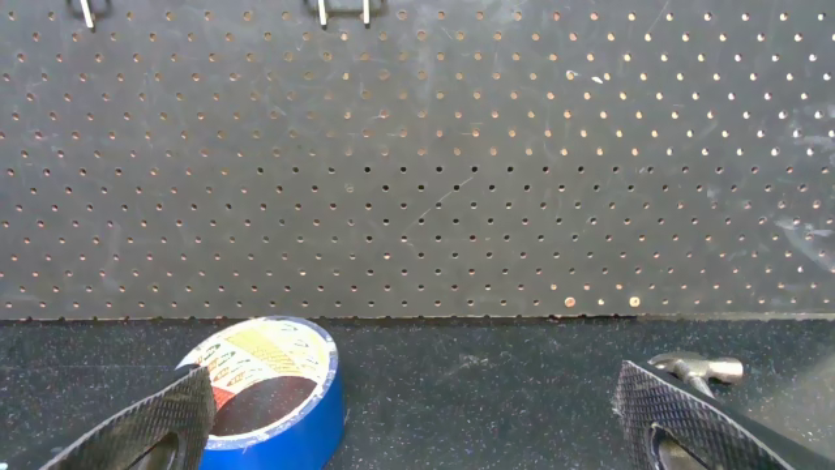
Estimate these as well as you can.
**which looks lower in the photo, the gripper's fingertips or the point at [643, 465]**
The point at [643, 465] is lower in the photo.

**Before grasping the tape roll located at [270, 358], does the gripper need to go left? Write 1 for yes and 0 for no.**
1

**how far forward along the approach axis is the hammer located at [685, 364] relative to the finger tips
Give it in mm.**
Roughly 135 mm.

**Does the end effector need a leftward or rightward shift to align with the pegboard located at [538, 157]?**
Right, no doubt.

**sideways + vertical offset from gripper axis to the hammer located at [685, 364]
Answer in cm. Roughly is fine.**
Move the gripper 17 cm right and 13 cm down.

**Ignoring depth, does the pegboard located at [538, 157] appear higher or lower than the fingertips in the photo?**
In the photo, the pegboard located at [538, 157] appears higher than the fingertips.

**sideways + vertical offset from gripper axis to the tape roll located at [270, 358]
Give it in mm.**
Move 93 mm left and 118 mm down.

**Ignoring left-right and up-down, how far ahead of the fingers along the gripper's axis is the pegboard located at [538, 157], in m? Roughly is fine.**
Around 0.22 m to go.

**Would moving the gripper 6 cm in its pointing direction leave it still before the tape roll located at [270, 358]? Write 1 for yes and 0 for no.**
1

